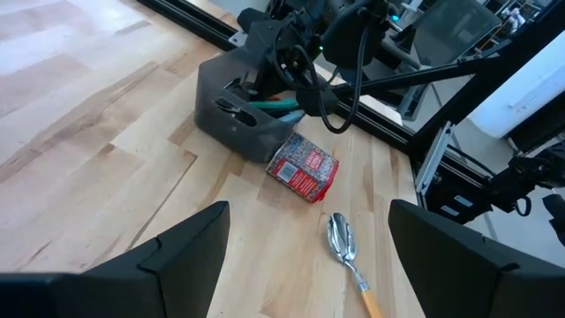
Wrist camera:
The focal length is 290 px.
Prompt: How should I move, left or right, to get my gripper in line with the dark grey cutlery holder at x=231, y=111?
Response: left

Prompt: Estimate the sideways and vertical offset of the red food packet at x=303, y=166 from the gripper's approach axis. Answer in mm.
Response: right: 12 millimetres, then down: 75 millimetres

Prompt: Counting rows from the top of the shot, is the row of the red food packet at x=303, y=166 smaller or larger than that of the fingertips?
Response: smaller

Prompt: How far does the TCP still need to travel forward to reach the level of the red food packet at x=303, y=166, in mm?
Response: 244 millimetres

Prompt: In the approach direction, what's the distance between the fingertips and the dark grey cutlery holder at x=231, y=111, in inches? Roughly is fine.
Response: 10 inches

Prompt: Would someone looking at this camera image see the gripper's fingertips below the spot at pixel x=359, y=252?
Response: no

